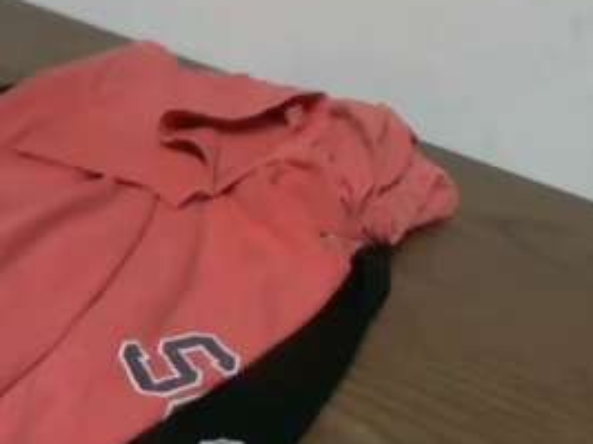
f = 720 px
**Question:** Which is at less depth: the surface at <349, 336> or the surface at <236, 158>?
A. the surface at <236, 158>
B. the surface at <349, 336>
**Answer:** B

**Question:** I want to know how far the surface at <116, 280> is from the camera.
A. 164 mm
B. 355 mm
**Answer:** B

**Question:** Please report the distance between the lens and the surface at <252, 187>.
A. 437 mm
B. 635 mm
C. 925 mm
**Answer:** A

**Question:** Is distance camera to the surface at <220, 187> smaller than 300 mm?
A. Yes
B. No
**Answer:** B

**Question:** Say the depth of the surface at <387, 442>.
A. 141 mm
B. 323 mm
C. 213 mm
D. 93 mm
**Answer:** B

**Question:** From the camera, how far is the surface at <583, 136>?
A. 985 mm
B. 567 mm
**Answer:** B

